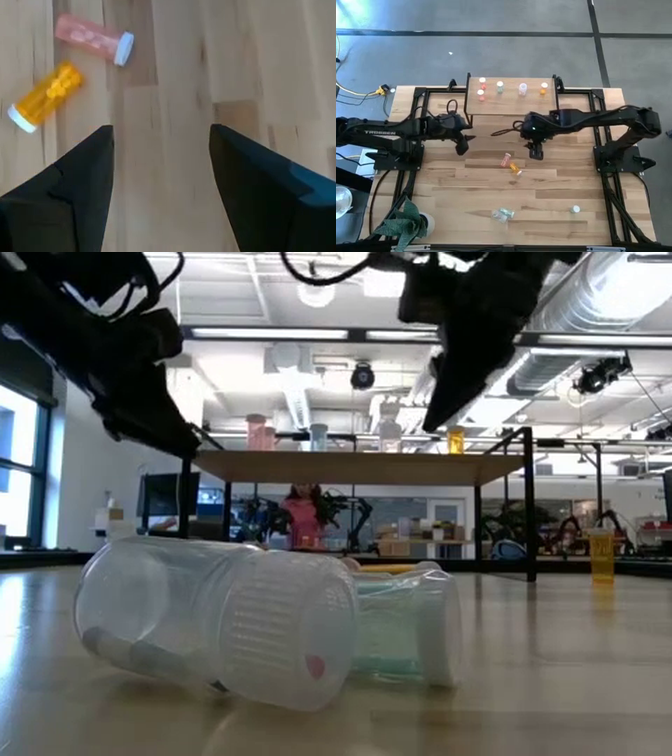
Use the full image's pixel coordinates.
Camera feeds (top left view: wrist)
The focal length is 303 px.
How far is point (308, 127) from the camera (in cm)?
24.9
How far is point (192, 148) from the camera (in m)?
0.25
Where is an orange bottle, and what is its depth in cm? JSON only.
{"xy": [47, 96], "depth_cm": 24.0}
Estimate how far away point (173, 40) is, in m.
0.26
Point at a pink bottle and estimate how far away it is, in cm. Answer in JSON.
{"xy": [93, 37], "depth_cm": 25.5}
